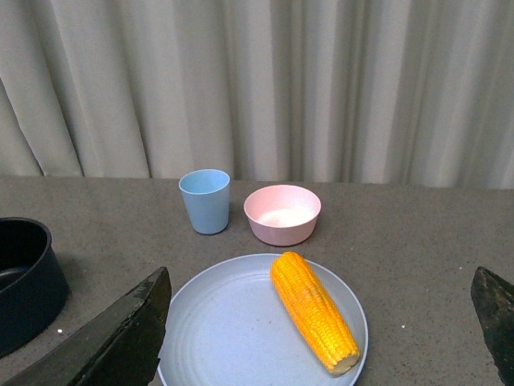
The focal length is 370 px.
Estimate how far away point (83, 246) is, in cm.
56.5
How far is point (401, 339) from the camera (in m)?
0.41
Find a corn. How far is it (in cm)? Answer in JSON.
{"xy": [316, 318], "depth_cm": 37.9}
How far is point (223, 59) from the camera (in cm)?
64.1
